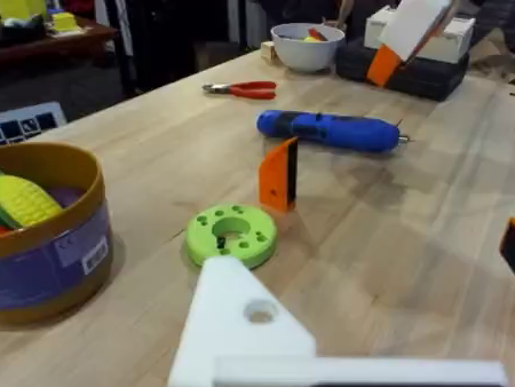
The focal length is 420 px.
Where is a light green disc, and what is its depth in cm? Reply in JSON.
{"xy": [238, 223], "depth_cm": 43.1}
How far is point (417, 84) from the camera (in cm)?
77.4
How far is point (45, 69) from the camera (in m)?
3.352
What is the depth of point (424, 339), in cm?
34.5
